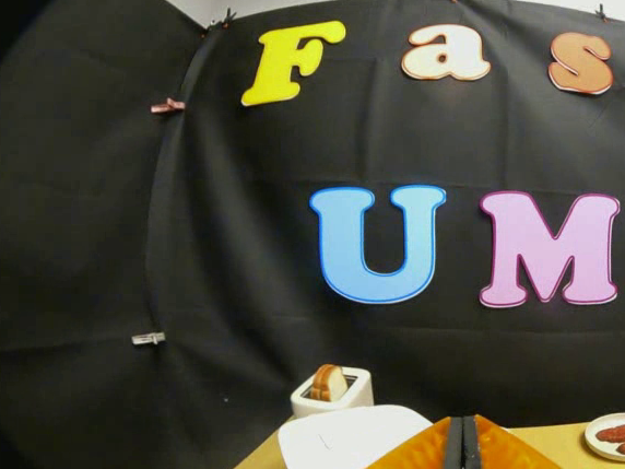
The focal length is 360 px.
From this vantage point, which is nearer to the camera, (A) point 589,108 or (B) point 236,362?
(A) point 589,108

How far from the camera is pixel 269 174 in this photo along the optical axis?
2.985ft

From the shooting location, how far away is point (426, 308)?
0.75 metres

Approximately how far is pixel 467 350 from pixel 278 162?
0.71m

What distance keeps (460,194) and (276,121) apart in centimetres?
53.6

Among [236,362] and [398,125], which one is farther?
[236,362]

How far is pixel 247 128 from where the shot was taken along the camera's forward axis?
94.8 centimetres

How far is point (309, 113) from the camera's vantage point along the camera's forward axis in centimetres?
88.7

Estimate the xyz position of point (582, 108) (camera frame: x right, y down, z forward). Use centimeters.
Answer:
(63.5, -39.2, 63.5)

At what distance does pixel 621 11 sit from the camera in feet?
1.90

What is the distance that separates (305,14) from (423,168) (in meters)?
0.74

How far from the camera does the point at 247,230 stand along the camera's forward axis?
3.011 feet

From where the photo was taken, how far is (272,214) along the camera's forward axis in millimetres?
898

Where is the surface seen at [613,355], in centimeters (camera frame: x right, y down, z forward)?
(69.0, 34.0, 55.4)

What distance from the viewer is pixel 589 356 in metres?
0.58

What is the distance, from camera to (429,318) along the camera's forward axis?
0.74 m

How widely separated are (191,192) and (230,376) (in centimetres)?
58.1

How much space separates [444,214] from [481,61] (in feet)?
1.60

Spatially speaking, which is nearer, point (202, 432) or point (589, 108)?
point (589, 108)

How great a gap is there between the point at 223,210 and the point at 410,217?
0.50 metres

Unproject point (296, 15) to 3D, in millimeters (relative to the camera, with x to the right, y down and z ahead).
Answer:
(-145, -799, 958)
